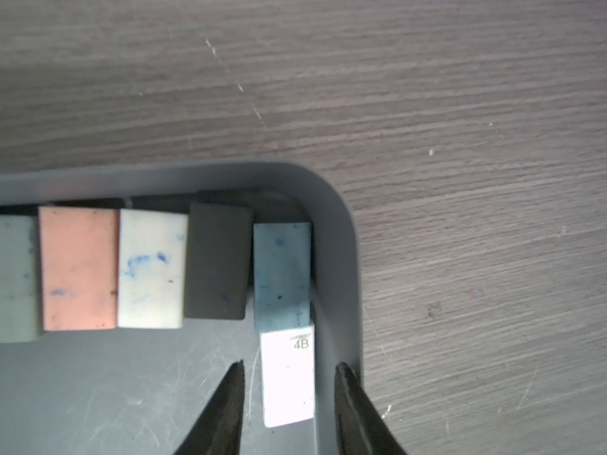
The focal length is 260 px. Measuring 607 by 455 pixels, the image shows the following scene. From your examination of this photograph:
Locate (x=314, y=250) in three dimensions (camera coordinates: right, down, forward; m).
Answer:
(0.005, 0.010, 0.115)

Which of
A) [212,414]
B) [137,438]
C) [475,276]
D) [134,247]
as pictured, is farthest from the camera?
[475,276]

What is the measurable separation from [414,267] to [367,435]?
87 mm

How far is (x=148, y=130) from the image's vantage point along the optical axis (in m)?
0.103

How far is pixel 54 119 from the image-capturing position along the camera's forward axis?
97 mm

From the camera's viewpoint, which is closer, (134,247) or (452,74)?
(134,247)

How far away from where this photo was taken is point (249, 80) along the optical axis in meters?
0.107

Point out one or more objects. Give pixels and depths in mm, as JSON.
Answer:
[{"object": "white eraser", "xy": [287, 378], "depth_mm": 114}, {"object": "blue eraser", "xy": [282, 271], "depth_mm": 108}]

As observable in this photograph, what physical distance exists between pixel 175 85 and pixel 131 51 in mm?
19

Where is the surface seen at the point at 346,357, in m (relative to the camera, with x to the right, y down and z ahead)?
(0.017, 0.048, 0.100)

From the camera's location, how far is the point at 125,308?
0.321ft

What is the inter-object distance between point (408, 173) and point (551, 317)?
0.121m

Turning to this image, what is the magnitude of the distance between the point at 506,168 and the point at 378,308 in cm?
9.4

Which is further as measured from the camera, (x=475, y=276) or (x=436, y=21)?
(x=475, y=276)

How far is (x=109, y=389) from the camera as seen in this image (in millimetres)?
112

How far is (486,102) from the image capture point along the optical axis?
0.128 meters

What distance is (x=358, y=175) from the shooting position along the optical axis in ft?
0.398

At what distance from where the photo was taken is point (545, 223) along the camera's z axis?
0.142 m
